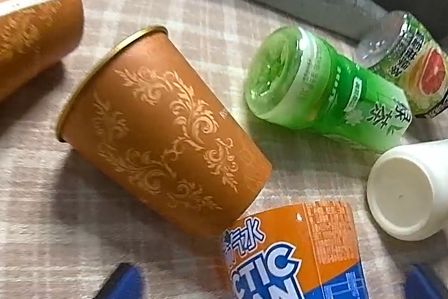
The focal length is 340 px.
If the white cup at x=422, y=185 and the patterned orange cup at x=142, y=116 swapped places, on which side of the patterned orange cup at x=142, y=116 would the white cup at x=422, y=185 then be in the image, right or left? Left.
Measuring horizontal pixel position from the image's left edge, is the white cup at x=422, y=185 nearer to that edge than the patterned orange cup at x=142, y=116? No.
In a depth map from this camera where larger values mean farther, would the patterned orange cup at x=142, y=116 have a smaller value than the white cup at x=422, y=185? Yes.
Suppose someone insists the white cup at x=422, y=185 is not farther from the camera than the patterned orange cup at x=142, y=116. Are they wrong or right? Wrong.
